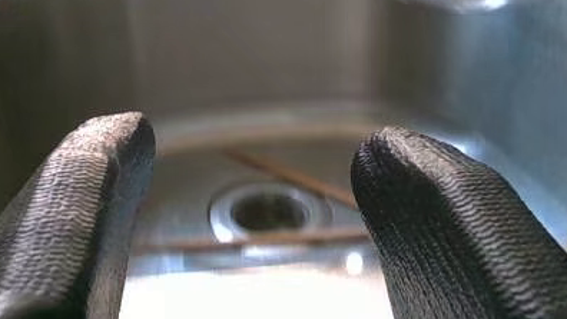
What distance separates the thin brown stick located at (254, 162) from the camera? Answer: Approx. 55.9 cm.
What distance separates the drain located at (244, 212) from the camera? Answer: Approx. 50.7 cm.
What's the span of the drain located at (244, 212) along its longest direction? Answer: Approx. 10.0 cm.
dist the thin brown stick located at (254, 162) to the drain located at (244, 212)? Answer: Approx. 6.5 cm.
